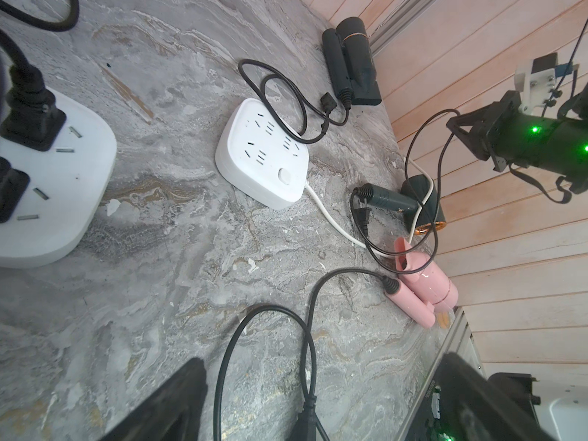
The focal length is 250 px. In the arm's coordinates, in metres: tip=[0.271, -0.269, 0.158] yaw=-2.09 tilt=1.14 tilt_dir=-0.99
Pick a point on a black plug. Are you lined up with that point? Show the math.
Black plug: at (308, 417)
Going straight down, the gripper lands at: (189, 364)
Offset right in the image ~ 0.106 m
Offset up in the image ~ -0.041 m
Image right, in the arm's axes = (cos(yaw), sin(yaw)) = (cos(-2.09), sin(-2.09)) = (-0.496, -0.868)
Image up, in the arm's axes = (-sin(yaw), cos(yaw)) = (0.868, -0.496)
Move = offset right * image right + offset up * image up = 0.106 * (-0.496, -0.868) + (-0.041) * (0.868, -0.496) = (-0.088, -0.072) m
Goal = tip + move = (0.271, -0.269) + (-0.088, -0.072) = (0.183, -0.341) m
Distance to move = sqrt((-0.088)**2 + (-0.072)**2) = 0.114 m
Lined up (within 0.02 m)? 0.114 >= 0.02, so no
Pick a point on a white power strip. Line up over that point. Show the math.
White power strip: at (262, 161)
Going straight down, the gripper lands at: (189, 364)
Offset right in the image ~ 0.017 m
Offset up in the image ~ 0.169 m
Image right, in the arm's axes = (cos(yaw), sin(yaw)) = (cos(-2.09), sin(-2.09)) = (-0.496, -0.868)
Image up, in the arm's axes = (-sin(yaw), cos(yaw)) = (0.868, -0.496)
Move = offset right * image right + offset up * image up = 0.017 * (-0.496, -0.868) + 0.169 * (0.868, -0.496) = (0.138, -0.099) m
Goal = tip + move = (0.271, -0.269) + (0.138, -0.099) = (0.409, -0.368) m
Distance to move = sqrt(0.138**2 + (-0.099)**2) = 0.170 m
Lined up before the move (within 0.02 m)? 0.170 >= 0.02, so no
